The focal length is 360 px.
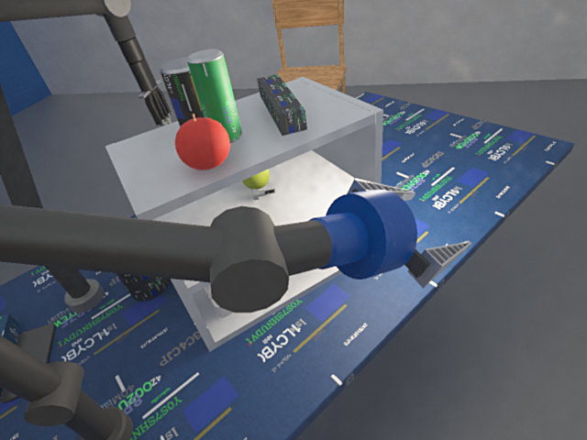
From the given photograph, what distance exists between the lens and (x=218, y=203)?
74.6cm

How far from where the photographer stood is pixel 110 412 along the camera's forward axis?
587 mm

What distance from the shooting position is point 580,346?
3.927ft

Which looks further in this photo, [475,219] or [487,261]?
[487,261]

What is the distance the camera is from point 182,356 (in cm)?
68.7

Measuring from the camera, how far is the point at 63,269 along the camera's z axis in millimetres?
740

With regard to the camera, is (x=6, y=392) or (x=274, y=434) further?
(x=6, y=392)

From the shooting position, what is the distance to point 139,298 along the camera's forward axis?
0.790m

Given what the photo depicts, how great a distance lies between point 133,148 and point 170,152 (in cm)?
7.9

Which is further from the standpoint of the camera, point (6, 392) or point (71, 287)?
point (71, 287)

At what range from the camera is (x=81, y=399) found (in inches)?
19.74

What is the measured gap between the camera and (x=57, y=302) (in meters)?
0.836

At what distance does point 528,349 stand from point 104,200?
2.328 meters

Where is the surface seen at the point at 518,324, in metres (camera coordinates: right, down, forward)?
(0.804, 0.372, 1.284)

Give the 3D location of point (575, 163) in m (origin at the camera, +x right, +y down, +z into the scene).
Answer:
(1.516, -0.303, 1.933)

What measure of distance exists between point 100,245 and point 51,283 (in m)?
0.799

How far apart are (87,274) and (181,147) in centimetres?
59.0
